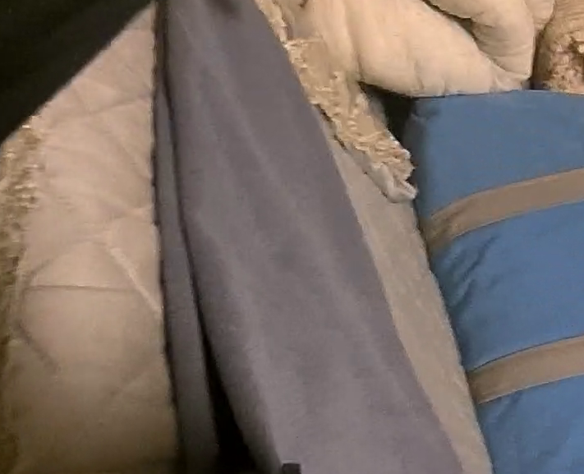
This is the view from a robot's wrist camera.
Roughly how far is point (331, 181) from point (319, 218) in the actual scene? approx. 4.1 centimeters
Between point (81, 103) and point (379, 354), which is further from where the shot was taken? point (379, 354)
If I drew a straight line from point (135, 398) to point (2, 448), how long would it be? approx. 4.3 centimeters
